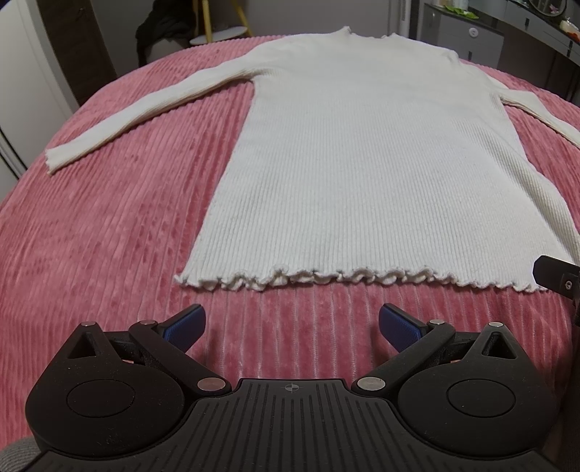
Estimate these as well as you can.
Between the spot at pixel column 285, row 389 and the pink corduroy bedspread at column 108, row 236, the one closer to the camera is the spot at pixel column 285, row 389.
Between the spot at pixel column 99, row 174 and the spot at pixel column 262, row 462, the one more in the foreground is the spot at pixel column 262, row 462.
For the spot at pixel column 243, row 224 versus the spot at pixel column 335, row 162, the deeper object is the spot at pixel column 335, row 162.
From the viewpoint of this photo, the spot at pixel column 262, row 51 is four hundred twenty-three millimetres away.
In camera coordinates, the spot at pixel column 66, row 144 has a depth of three hundred forty-six millimetres.
The straight-line distance between the spot at pixel column 285, row 389 and the pink corduroy bedspread at column 108, row 236 is two hundred sixty-one millimetres.
The estimated distance from the spot at pixel column 262, row 462 to the spot at pixel column 66, row 144 is five hundred fifty-four millimetres.
